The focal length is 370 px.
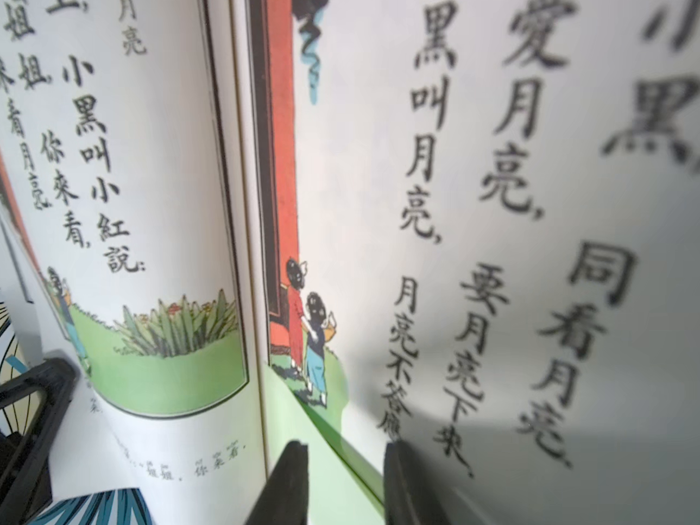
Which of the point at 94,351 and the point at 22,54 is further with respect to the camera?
the point at 94,351

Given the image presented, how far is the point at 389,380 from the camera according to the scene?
8.9cm

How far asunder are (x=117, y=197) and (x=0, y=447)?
0.178 m

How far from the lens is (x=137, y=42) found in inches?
3.52

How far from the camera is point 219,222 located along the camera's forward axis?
12.4 centimetres

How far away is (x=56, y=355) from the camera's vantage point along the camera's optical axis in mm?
192

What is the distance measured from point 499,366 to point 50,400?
0.223 meters

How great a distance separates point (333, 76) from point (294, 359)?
83mm

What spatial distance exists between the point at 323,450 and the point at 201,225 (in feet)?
0.266

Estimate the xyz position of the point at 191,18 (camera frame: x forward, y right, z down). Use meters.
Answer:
(0.094, -0.042, -0.060)

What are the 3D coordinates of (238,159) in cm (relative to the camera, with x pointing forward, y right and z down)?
(11.6, -3.6, -3.1)

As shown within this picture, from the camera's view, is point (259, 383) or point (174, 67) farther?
point (259, 383)

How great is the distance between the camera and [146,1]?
87 mm

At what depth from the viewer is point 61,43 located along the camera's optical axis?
0.089 m

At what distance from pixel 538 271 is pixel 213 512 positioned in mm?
190

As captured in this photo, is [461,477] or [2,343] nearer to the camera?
[461,477]

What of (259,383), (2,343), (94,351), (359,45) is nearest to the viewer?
(359,45)

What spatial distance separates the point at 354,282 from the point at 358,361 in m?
0.021

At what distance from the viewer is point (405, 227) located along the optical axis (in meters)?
0.072

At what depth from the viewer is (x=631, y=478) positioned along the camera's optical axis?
5.4 cm

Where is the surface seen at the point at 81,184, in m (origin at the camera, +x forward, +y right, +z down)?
(0.104, -0.078, -0.021)

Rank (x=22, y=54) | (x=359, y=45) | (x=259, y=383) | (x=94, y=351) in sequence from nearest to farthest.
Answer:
(x=359, y=45)
(x=22, y=54)
(x=94, y=351)
(x=259, y=383)

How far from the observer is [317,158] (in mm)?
84
